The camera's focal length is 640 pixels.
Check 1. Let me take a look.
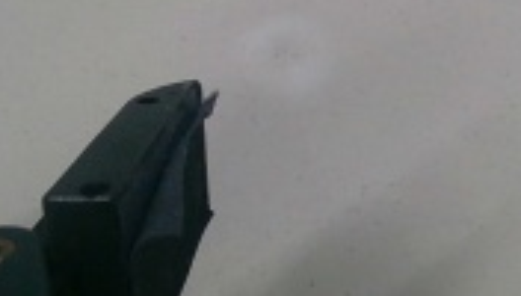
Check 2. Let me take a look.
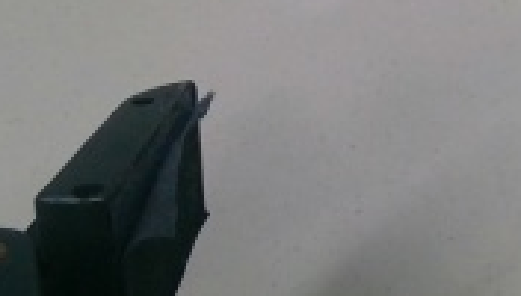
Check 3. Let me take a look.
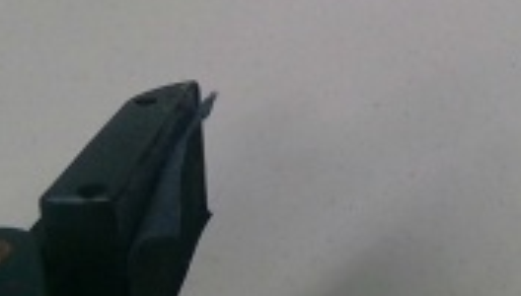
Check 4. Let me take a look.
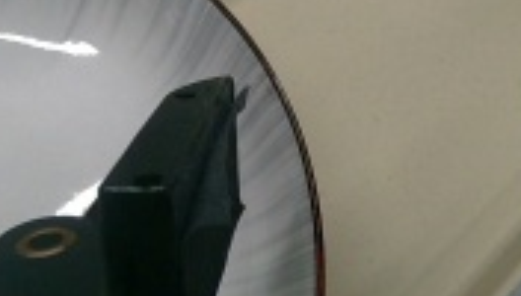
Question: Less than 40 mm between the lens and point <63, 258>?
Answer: No.

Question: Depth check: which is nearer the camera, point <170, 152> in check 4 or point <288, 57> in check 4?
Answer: Point <170, 152> in check 4.

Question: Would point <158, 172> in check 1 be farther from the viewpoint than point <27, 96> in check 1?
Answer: No.

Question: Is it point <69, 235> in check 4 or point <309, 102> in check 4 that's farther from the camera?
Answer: Point <309, 102> in check 4.

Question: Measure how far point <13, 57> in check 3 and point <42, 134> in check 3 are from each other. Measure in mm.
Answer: 36 mm.

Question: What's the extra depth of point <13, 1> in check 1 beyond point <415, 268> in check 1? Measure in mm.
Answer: 34 mm.

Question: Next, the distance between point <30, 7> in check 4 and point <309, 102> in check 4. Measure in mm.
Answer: 103 mm.

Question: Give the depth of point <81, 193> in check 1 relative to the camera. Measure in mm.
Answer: 70 mm.

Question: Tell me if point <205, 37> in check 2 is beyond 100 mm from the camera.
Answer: Yes.

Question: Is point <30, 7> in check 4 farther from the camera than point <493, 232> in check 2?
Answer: Yes.

